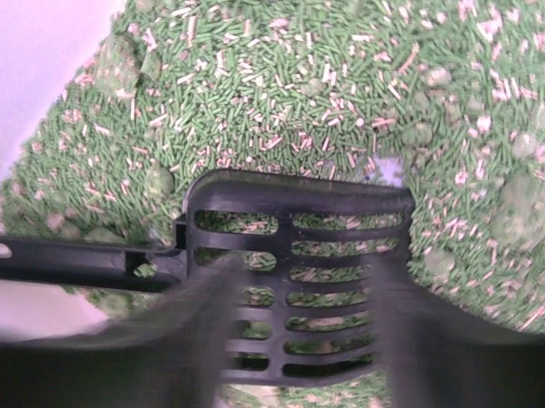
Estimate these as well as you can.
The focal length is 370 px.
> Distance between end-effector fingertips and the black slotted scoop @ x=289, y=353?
1.8 in
